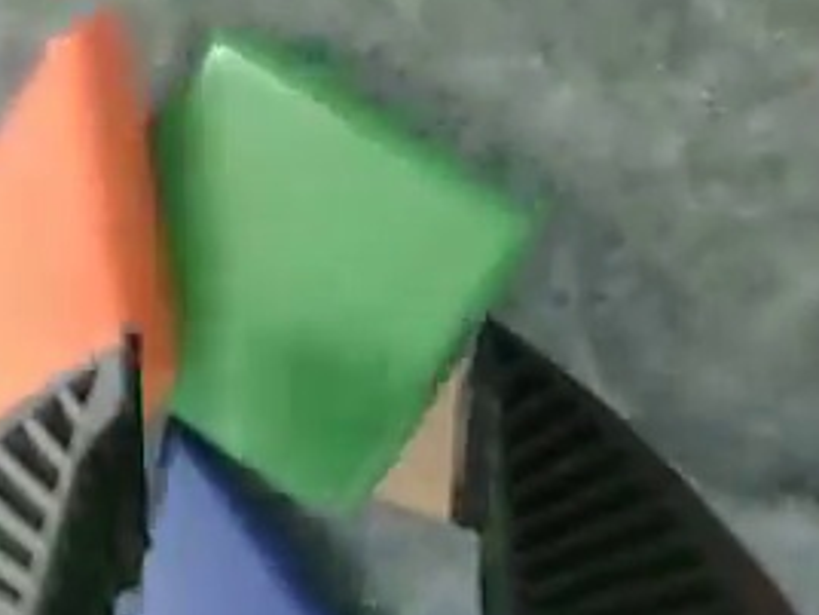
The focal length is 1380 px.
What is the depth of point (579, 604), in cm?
9.6
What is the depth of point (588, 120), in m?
0.139
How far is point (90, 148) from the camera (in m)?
0.121
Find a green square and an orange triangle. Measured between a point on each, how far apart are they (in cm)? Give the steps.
Green square: at (340, 255), depth ≈ 12.4 cm
Orange triangle: at (41, 267), depth ≈ 12.6 cm
Difference in the image plane ≈ 2.7 cm
Depth difference = 12.6 − 12.4 = 0.2 cm
Total distance = √(difference in the image plane² + depth difference²) = √(2.7² + 0.2²) = 2.7 cm
